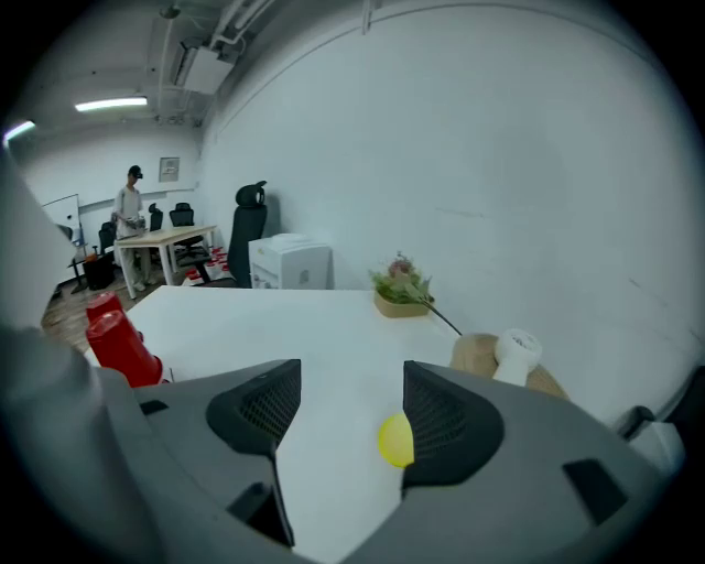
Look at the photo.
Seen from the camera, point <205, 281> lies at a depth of 41.7 in.
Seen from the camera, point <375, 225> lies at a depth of 26.0 in.
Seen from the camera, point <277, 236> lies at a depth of 31.5 in.
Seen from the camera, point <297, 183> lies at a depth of 33.8 in.
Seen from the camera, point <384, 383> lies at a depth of 9.8 in.
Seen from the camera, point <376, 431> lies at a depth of 6.9 in.
